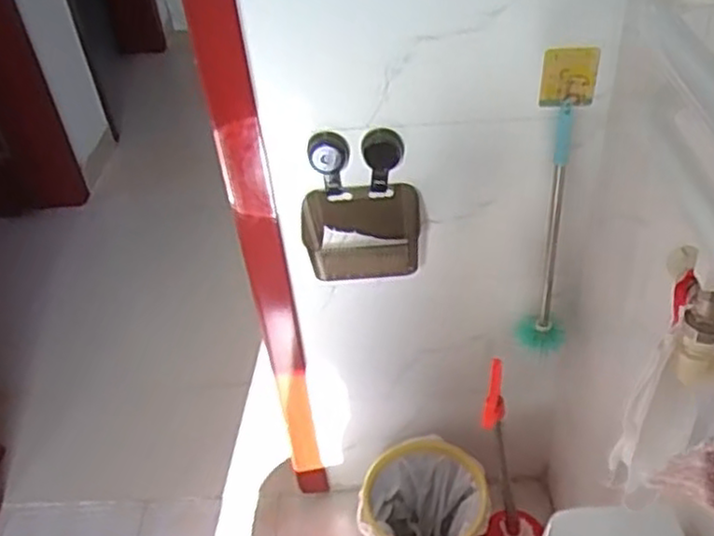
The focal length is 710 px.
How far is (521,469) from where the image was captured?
1.604m

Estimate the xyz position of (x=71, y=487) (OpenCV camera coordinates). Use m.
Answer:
(-0.692, 0.534, 1.777)

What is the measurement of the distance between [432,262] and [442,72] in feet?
1.138

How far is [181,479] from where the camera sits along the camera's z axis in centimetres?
172.0

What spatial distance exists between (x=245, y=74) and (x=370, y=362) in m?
0.624

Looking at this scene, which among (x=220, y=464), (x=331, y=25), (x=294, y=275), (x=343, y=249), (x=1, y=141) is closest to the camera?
(x=331, y=25)

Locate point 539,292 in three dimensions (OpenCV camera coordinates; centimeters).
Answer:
(31.8, 4.3, 122.4)

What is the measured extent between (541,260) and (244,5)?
63.1cm

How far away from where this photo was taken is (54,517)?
5.438ft

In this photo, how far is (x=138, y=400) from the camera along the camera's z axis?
1961mm

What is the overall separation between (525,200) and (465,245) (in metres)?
0.125

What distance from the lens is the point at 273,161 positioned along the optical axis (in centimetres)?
107.1

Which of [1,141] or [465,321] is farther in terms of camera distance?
[1,141]

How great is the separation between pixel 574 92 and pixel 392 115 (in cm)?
26.1

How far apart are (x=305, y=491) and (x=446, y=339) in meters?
0.530

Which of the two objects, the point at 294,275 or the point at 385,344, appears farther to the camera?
the point at 385,344

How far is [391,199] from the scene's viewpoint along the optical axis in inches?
44.02

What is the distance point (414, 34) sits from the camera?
97.5 centimetres

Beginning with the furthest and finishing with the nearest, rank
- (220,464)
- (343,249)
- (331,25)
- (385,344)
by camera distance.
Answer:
1. (220,464)
2. (385,344)
3. (343,249)
4. (331,25)

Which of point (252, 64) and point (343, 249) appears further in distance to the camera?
point (343, 249)

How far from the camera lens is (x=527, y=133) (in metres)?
1.042

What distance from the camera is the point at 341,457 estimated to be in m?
1.545

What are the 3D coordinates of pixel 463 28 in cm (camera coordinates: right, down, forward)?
(14.2, -31.9, 94.4)
